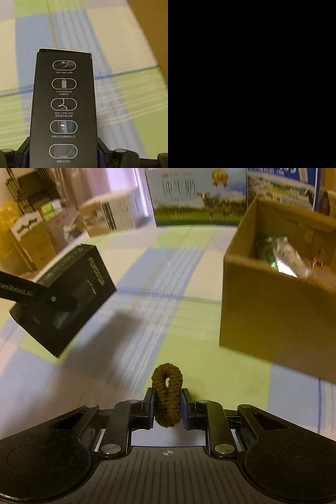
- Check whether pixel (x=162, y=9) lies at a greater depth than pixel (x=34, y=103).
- yes
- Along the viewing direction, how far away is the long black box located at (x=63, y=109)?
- 0.131 m
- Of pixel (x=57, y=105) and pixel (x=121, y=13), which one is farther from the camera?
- pixel (x=121, y=13)
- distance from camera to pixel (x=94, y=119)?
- 0.131 m
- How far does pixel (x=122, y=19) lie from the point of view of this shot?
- 0.414 m
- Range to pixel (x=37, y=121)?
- 0.125 m
